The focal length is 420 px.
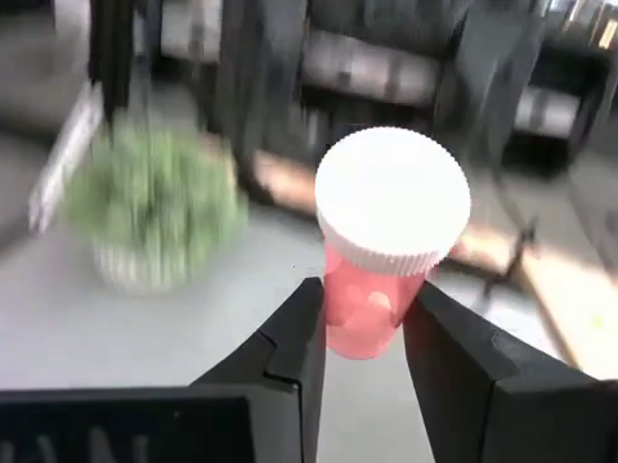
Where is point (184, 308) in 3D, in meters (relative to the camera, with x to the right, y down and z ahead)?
(-0.120, 0.074, 0.413)

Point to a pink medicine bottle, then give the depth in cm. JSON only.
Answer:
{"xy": [376, 264], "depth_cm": 6.4}

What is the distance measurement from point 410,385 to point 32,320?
341mm

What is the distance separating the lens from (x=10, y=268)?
39.9cm

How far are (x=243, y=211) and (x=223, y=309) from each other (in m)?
0.100

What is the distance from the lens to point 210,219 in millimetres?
375

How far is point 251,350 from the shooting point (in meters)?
0.069

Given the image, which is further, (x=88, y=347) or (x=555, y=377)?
(x=88, y=347)

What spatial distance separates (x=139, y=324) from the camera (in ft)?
1.254

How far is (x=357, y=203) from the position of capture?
6.4cm

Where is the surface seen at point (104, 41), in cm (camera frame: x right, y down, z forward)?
(-21.4, -20.0, 44.8)

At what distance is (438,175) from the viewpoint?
0.219ft

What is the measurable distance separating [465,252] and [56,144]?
58.7 centimetres

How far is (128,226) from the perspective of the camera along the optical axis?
13.72 inches

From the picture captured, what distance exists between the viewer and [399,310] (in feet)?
0.286

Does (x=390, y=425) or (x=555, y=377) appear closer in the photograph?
(x=555, y=377)

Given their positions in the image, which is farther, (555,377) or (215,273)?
(215,273)

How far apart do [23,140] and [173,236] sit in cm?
35.0
